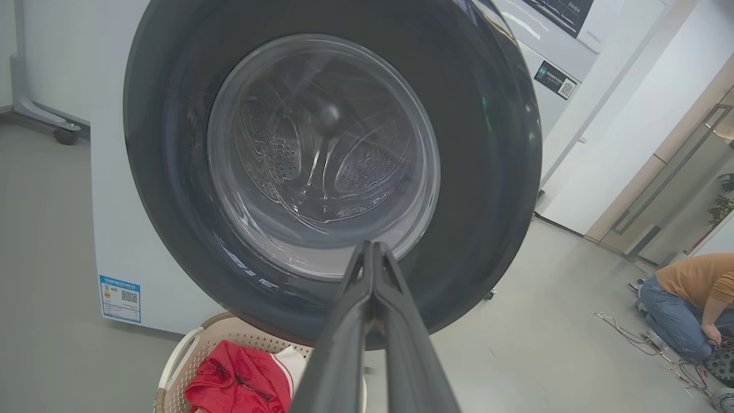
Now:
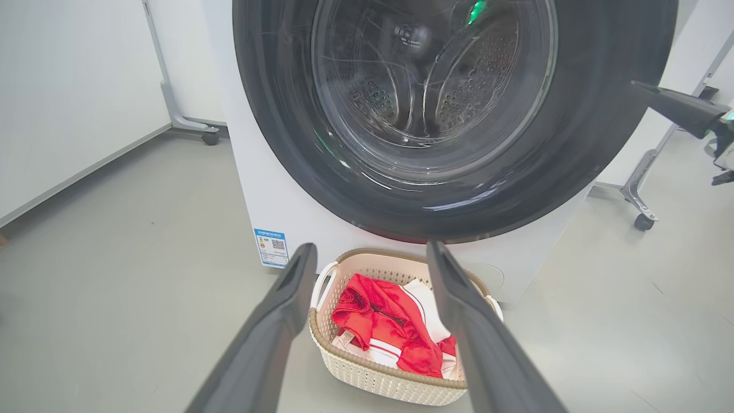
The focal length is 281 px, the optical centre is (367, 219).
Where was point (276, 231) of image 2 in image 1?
[130, 282]
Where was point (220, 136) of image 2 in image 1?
[80, 136]
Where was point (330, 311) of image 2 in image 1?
[184, 385]
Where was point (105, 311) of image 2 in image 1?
out of view
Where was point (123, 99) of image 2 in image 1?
out of view
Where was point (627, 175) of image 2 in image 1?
hidden
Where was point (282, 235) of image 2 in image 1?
[137, 287]
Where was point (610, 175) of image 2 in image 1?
hidden
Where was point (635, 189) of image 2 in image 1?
hidden
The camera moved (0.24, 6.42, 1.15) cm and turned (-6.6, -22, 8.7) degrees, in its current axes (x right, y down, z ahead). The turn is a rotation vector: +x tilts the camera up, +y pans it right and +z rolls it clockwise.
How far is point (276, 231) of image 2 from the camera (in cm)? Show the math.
Same point in image 1: (130, 282)
Lens distortion: too large to triangulate
Depth ≈ 56.5 cm
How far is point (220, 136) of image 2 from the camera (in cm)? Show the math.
Same point in image 1: (80, 136)
Lens distortion: too large to triangulate
Depth ≈ 101.8 cm
